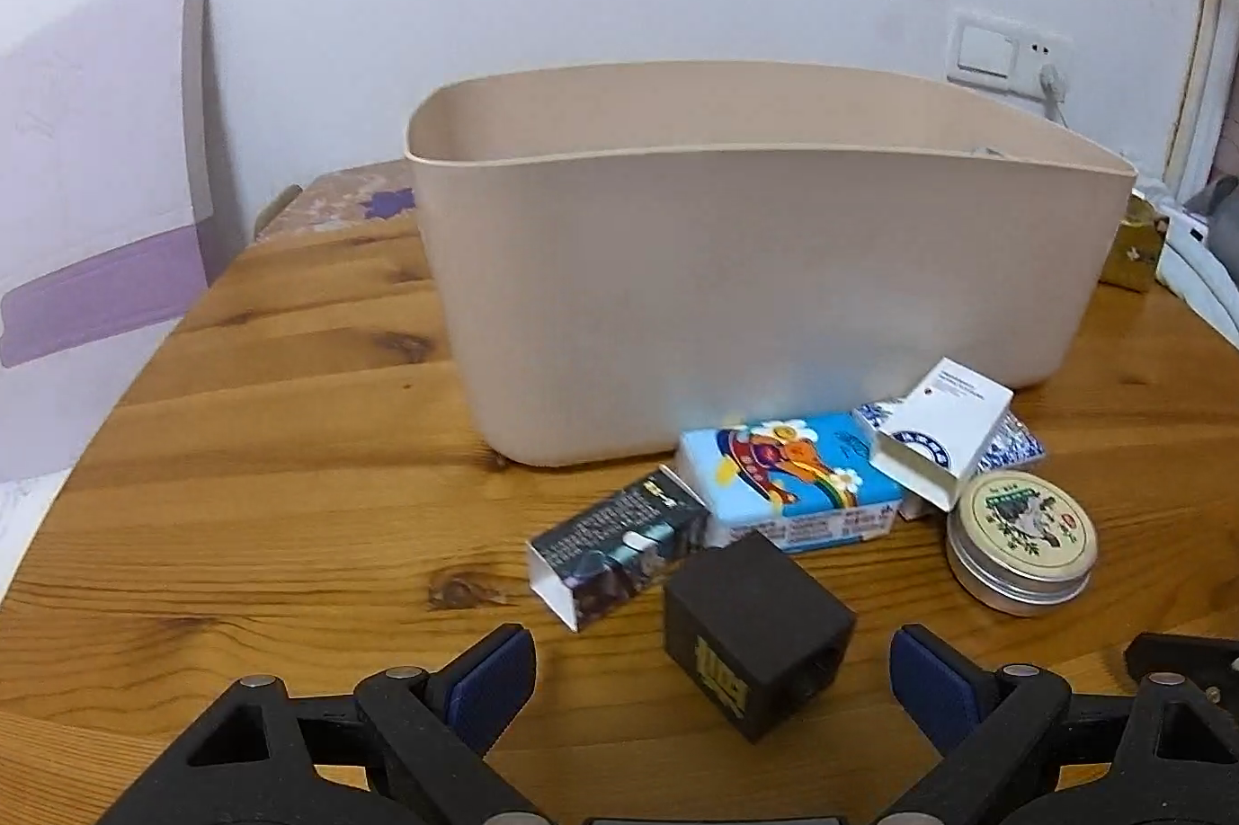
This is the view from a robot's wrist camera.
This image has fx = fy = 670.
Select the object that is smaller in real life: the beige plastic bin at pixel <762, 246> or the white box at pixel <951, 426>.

the white box

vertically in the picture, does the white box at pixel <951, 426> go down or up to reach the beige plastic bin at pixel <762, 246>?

up

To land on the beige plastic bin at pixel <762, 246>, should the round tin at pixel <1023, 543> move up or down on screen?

up

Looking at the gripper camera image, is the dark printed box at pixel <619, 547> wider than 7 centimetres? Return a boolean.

false

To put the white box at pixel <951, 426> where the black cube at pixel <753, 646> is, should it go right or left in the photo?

left

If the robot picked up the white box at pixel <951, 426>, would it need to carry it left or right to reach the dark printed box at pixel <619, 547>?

left

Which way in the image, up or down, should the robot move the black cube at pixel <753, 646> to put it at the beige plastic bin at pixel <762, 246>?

up

